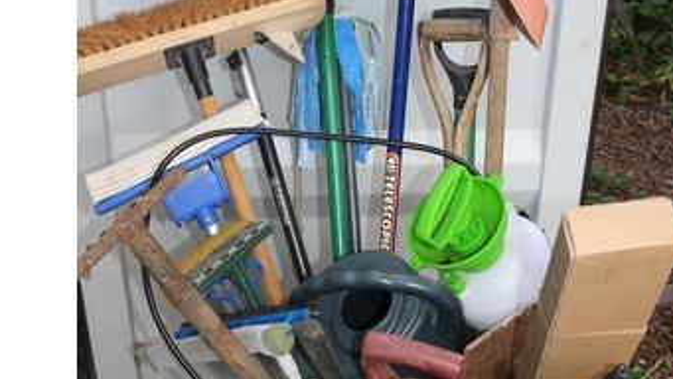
The green funnel has a width of 17 cm.
Side to side, the width of the white spray bottle is about 21 cm.
In the real scene, the cardboard box @ (591, 308) and the green funnel @ (458, 226) are separated by 36 cm, point to point.
As far as I can tell, the white spray bottle is 208 cm from the camera.
